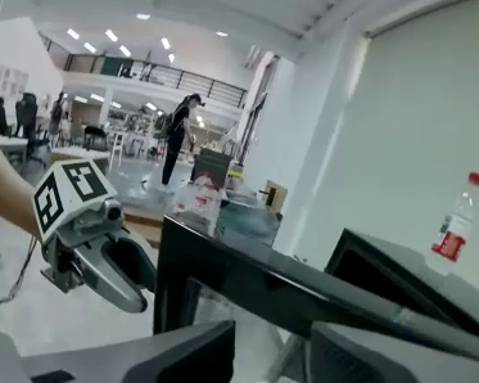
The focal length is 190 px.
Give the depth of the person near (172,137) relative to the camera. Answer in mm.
~3253 mm

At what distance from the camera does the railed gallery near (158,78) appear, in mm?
~6013 mm

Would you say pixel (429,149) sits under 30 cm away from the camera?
Nope

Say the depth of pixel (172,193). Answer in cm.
~325.6 cm

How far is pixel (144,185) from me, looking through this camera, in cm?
~328.9 cm

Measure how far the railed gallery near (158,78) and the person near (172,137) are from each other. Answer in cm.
~421.0 cm

